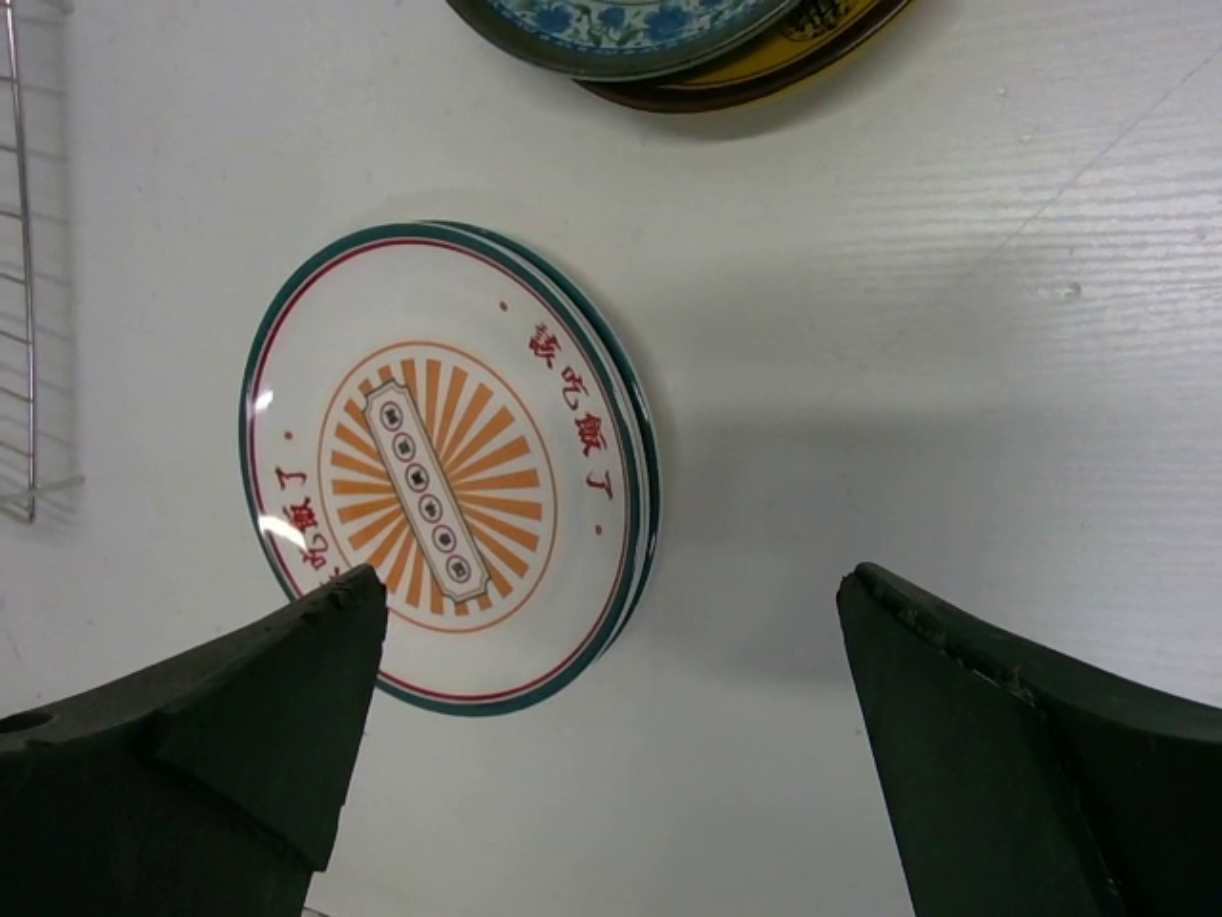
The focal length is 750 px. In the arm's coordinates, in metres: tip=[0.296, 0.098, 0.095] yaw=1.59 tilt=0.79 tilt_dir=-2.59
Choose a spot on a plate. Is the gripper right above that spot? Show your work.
Plate: pixel (440, 434)
Going straight down, the gripper lands at: (760, 482)
Offset right in the picture ~ -0.114 m
Offset up in the picture ~ 0.012 m
Picture right, in the arm's axes = (cos(yaw), sin(yaw)) = (cos(1.59), sin(1.59)) = (-0.019, 1.000)
Picture up, in the arm's axes = (-sin(yaw), cos(yaw)) = (-1.000, -0.019)
Move = offset right * picture right + offset up * picture up = -0.114 * (-0.019, 1.000) + 0.012 * (-1.000, -0.019) = (-0.010, -0.114) m
New position = tip + move = (0.296, 0.098) + (-0.010, -0.114) = (0.286, -0.016) m
Length of the move = sqrt((-0.010)**2 + (-0.114)**2) = 0.114 m
Lined up (within 0.02 m)? 0.114 >= 0.02, so no
